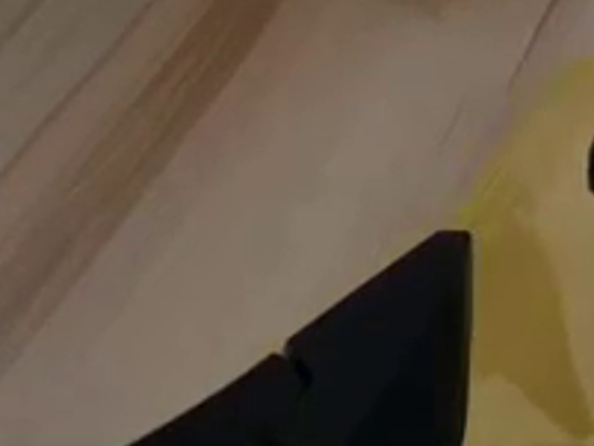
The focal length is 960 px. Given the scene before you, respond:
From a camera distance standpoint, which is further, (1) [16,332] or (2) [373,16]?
(2) [373,16]

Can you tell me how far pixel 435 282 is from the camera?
0.091 metres

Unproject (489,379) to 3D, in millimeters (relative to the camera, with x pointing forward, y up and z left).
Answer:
(382, -62, -76)

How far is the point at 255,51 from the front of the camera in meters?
0.444

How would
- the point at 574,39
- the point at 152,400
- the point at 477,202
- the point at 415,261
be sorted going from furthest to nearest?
1. the point at 574,39
2. the point at 477,202
3. the point at 152,400
4. the point at 415,261

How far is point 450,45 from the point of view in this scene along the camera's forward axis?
1.475ft

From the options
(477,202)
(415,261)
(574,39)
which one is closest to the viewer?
(415,261)

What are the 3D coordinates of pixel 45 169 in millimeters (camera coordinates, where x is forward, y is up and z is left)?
(418, 23, 97)

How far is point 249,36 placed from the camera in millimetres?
447

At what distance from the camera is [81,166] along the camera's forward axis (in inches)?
16.47

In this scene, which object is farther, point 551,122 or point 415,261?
point 551,122

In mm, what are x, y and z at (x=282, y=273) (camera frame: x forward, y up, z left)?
(401, -20, 4)

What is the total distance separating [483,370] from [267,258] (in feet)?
0.320

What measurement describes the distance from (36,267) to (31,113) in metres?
0.068

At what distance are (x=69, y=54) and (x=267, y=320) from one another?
14.7 centimetres

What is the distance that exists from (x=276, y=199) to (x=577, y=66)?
6.26 inches

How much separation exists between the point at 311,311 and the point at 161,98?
115mm

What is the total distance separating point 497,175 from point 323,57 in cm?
9.7

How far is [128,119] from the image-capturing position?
1.404 ft

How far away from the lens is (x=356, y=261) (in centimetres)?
40.3

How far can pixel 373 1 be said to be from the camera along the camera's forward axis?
18.08 inches

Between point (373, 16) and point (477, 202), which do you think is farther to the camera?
point (373, 16)

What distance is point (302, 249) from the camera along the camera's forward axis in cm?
40.4
